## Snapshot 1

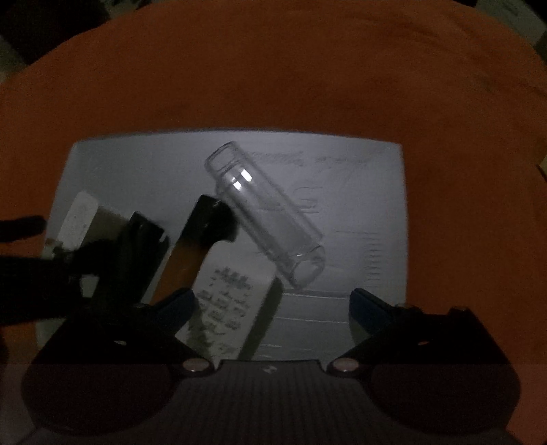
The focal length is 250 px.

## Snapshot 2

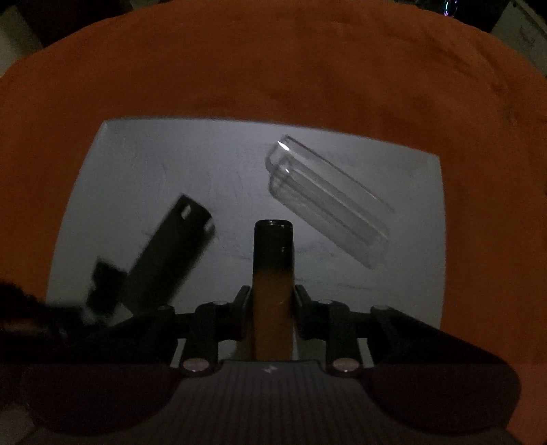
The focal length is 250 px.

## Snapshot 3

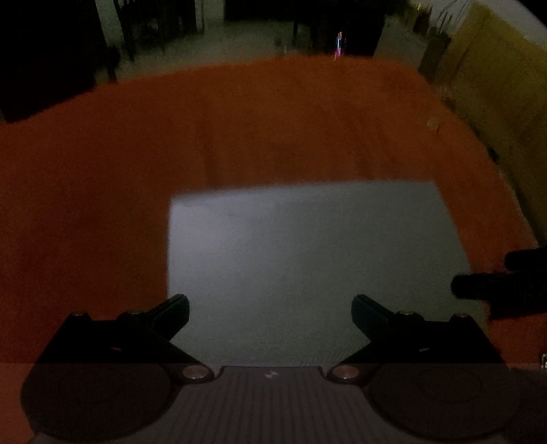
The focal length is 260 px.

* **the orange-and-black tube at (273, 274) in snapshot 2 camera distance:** 13cm
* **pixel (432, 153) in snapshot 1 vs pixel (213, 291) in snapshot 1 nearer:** pixel (213, 291) in snapshot 1
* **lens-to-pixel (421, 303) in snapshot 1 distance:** 19cm
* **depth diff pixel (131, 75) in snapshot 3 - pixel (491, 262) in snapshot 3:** 114cm
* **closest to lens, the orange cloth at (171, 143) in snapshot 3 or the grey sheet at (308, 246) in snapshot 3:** the grey sheet
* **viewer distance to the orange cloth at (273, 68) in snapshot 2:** 26cm
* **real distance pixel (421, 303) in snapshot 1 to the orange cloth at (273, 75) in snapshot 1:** 28cm
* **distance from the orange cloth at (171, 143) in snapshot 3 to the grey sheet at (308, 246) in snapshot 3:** 39cm
